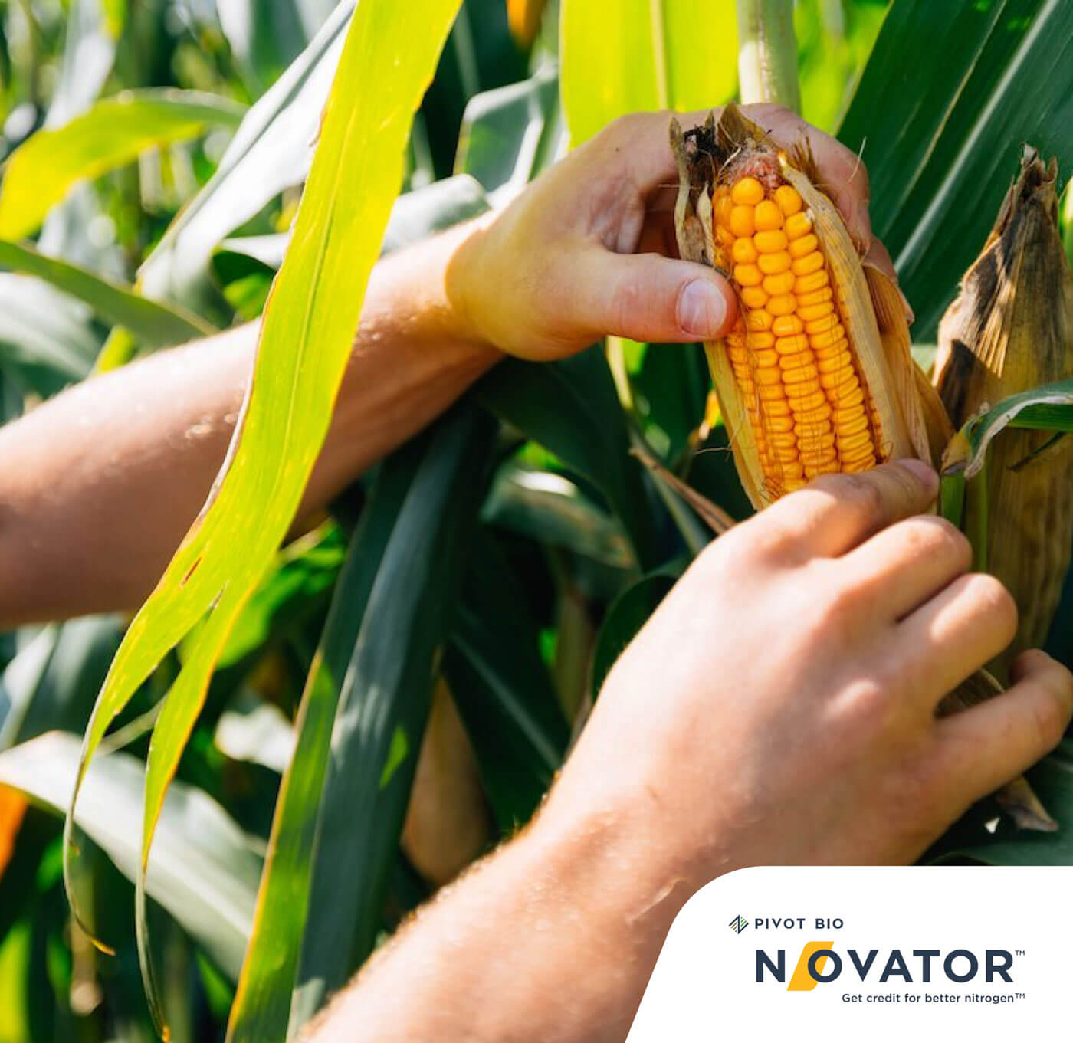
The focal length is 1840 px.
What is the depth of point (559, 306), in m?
0.578
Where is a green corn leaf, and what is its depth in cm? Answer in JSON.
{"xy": [389, 707], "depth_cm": 65.4}
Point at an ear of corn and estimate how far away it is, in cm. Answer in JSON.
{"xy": [794, 318], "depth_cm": 50.5}
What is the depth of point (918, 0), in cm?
61.0
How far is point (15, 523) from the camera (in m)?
0.718
